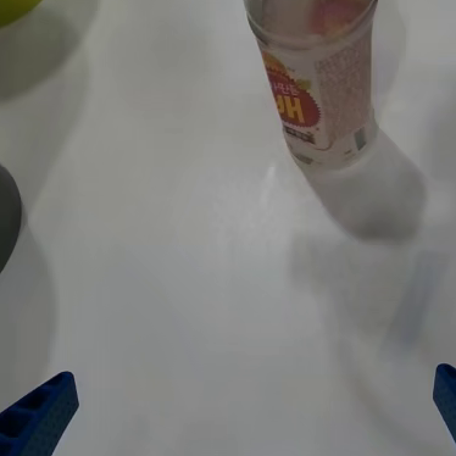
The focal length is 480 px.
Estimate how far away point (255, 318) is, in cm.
34.5
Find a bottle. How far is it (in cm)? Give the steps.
Position in the image: (311, 37)
Endpoints: (246, 12), (374, 12)
Size in the image = 374 − 246 = 128 px
Real size ≈ 6.3 cm
Depth = focal length × real size / size in the image = 480 × 6.3 / 128 = 23.6 cm
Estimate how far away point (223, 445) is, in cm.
32.4
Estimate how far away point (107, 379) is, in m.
0.354
